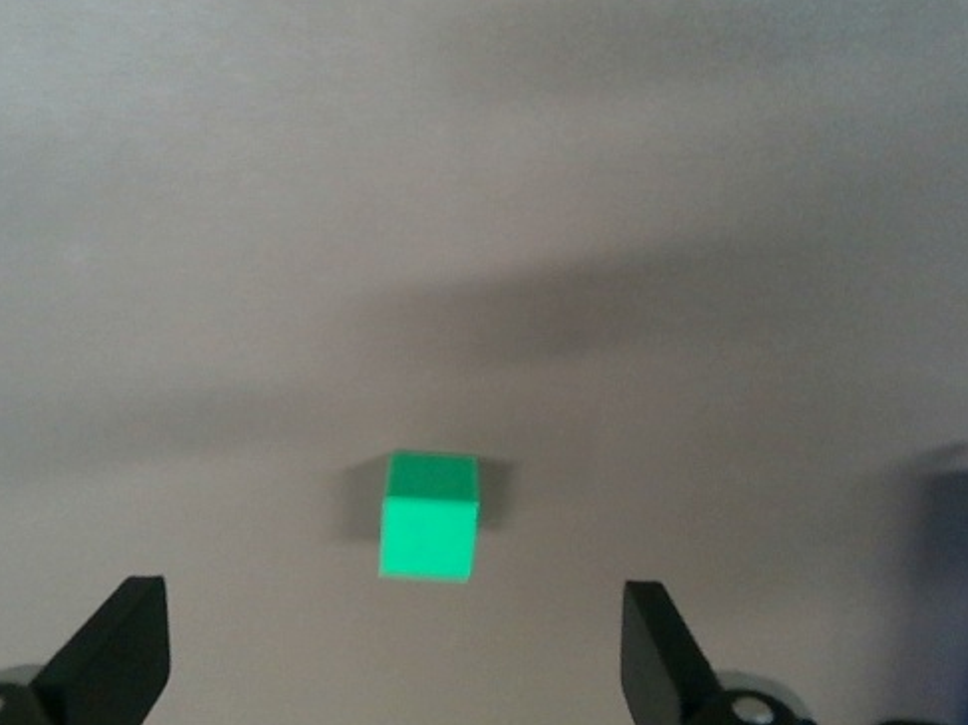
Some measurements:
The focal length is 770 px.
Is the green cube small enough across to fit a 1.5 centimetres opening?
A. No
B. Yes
A

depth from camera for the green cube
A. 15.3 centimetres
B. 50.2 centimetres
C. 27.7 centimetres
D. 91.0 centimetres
C

